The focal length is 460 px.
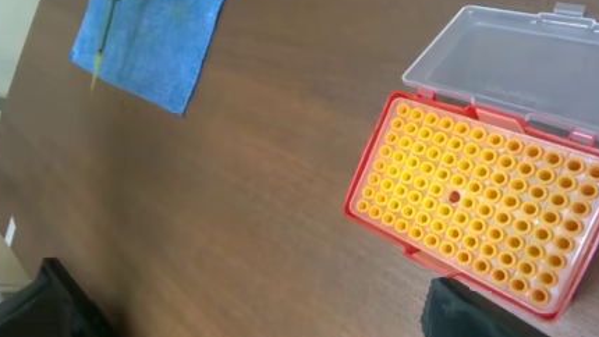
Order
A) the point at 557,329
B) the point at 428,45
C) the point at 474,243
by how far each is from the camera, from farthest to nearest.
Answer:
1. the point at 428,45
2. the point at 557,329
3. the point at 474,243

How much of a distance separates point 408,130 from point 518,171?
63mm

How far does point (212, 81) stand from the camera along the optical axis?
47.2 cm

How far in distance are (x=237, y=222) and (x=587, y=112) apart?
0.277 m

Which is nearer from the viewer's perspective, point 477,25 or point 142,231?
point 477,25

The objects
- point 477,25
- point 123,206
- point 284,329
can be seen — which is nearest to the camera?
point 477,25

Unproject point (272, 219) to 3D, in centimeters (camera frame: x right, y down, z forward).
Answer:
(-2.5, 4.4, 40.3)

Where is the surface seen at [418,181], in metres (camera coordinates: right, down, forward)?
(0.068, 0.007, 0.276)

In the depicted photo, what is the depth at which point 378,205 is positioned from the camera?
28.8cm

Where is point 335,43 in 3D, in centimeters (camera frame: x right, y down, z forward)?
(2.9, -10.7, 39.2)

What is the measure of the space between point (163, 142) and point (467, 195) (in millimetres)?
346

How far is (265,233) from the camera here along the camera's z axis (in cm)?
40.4

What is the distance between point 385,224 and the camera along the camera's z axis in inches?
11.19

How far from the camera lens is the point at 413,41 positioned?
0.354 m

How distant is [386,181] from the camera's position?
0.941 ft

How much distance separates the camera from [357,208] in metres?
0.293

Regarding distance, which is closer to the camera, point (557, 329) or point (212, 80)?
point (557, 329)

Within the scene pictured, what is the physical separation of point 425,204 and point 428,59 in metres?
0.119

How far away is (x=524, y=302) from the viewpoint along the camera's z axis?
23.8cm

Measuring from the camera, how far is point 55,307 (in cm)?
9.2

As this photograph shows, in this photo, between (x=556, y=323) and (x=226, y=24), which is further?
(x=226, y=24)

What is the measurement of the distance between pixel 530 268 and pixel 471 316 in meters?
0.170

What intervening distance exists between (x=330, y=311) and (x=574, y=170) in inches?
7.73
